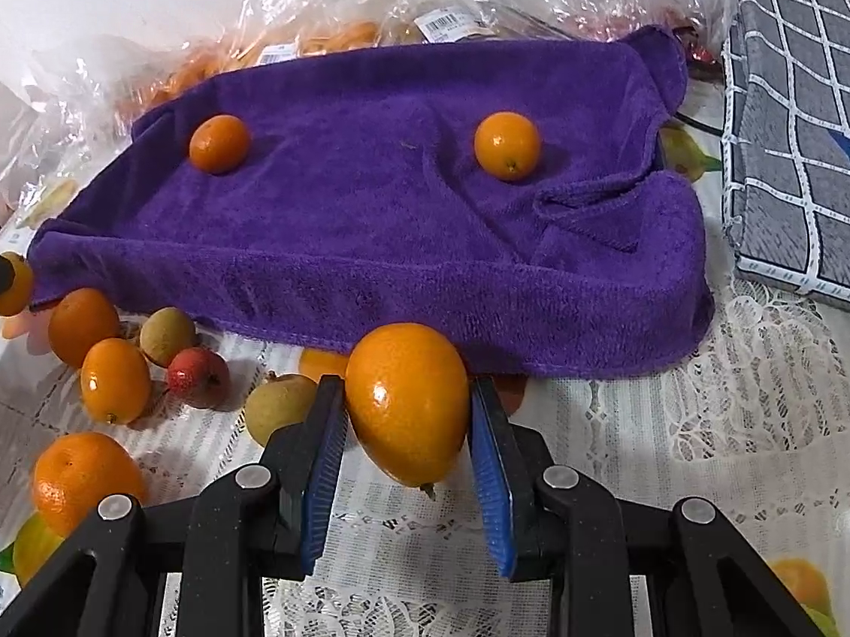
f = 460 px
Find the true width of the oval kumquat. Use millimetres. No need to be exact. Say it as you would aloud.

Twenty-nine millimetres.

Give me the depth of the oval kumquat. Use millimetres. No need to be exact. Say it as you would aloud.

Ninety-nine millimetres.

